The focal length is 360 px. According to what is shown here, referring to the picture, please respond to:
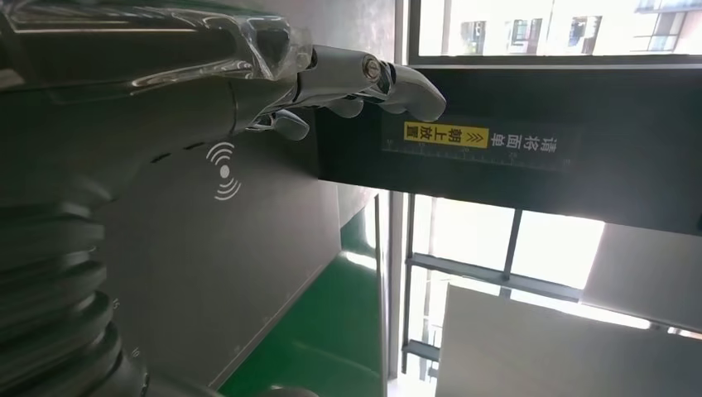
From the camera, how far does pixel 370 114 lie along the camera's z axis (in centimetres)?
48.0

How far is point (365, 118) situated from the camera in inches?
19.13

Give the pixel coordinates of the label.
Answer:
(448,134)

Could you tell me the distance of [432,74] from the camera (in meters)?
0.427
